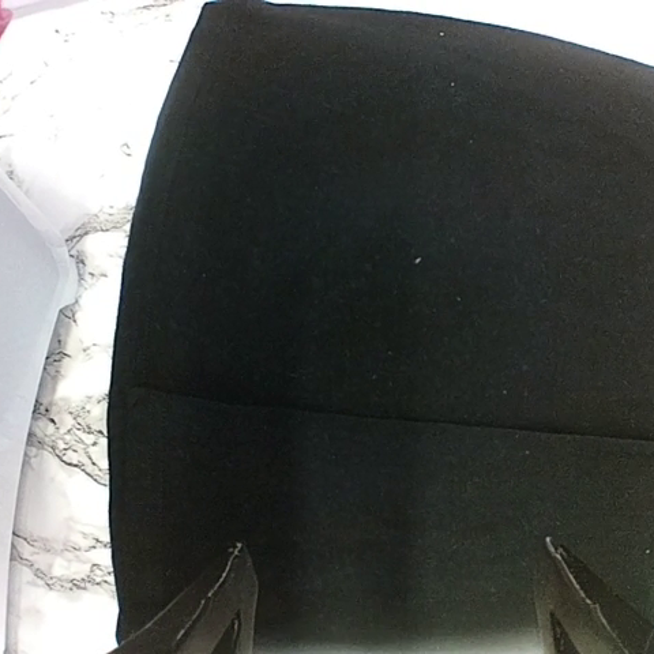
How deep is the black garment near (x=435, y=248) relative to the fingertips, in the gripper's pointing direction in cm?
Moving straight along its axis, the tool tip reaches the level of the black garment near (x=435, y=248) after 17.0cm.
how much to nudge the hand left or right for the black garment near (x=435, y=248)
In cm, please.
The lateral offset of the black garment near (x=435, y=248) from the gripper fingertips is 2.1cm to the right.
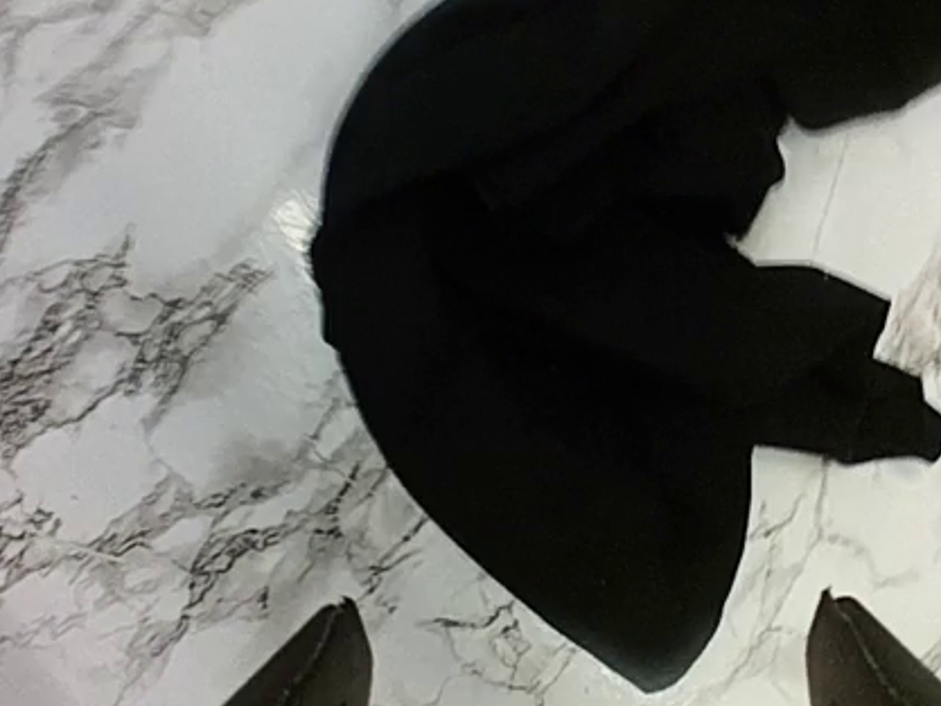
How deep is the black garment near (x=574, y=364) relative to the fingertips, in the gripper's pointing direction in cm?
Moving straight along its axis, the tool tip reaches the level of the black garment near (x=574, y=364) after 12.9cm.
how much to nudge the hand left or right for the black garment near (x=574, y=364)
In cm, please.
The lateral offset of the black garment near (x=574, y=364) from the gripper fingertips is 0.3cm to the left.
